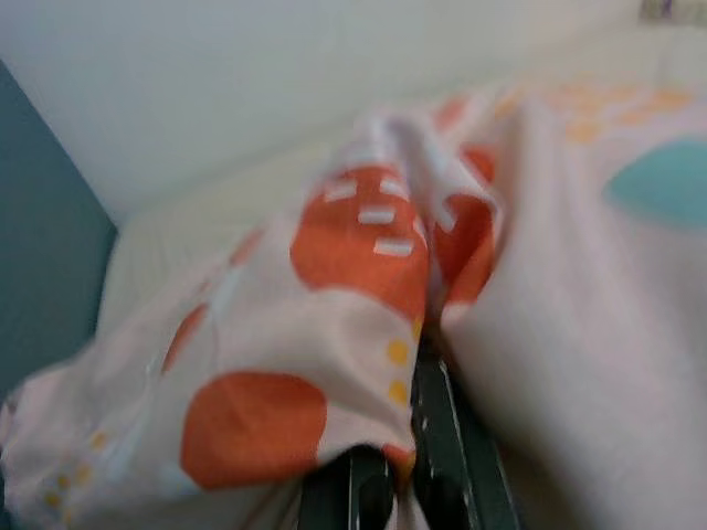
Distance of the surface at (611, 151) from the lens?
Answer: around 8.8 cm
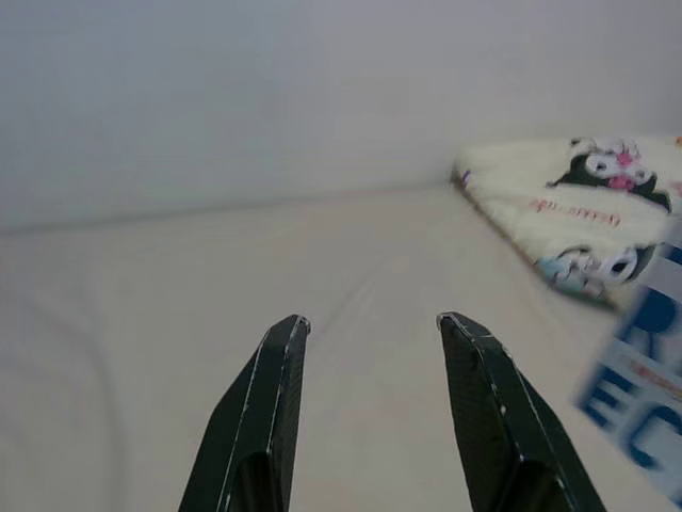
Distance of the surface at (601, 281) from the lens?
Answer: around 59.0 cm
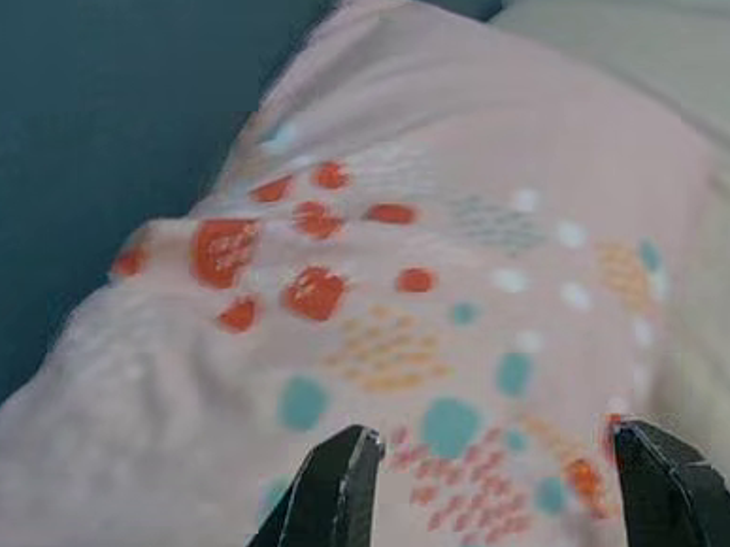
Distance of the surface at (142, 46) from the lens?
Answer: around 50.9 cm
